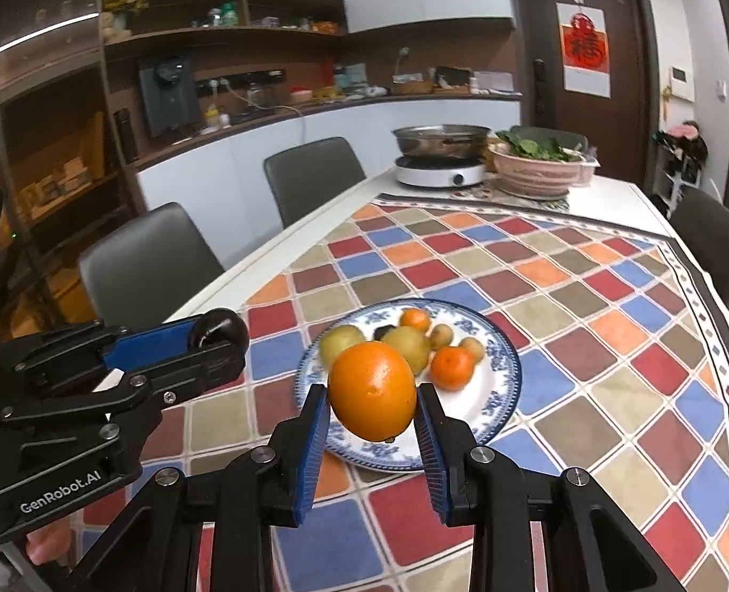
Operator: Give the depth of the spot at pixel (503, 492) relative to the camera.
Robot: I'd say 2.4 in.
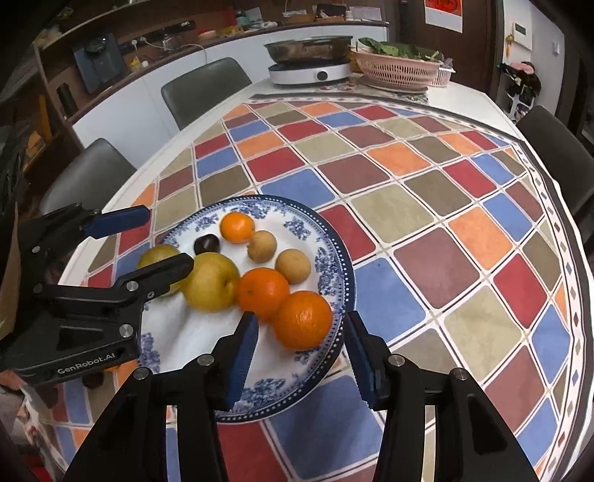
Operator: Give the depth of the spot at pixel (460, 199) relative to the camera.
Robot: I'd say 8.6 in.
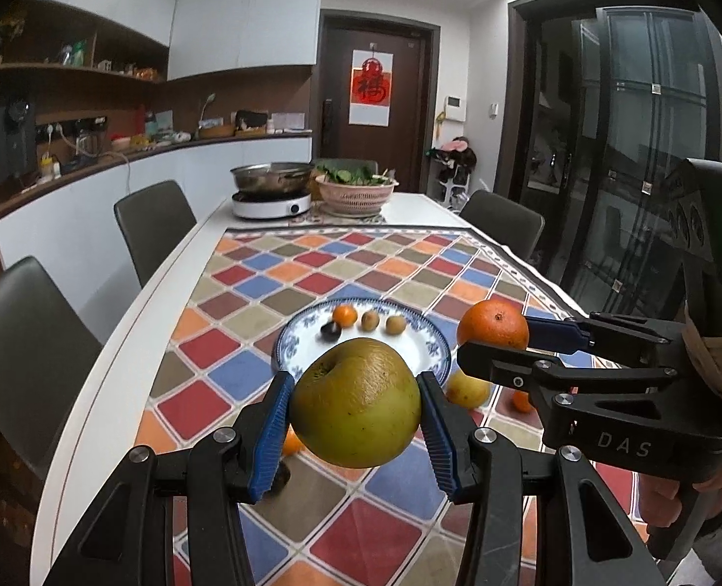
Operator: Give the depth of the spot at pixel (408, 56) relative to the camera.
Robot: I'd say 76.5 in.
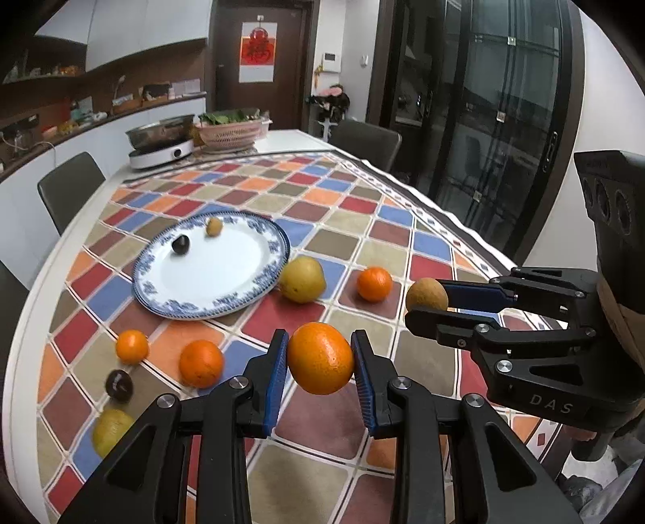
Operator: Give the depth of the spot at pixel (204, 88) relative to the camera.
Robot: I'd say 57.3 in.
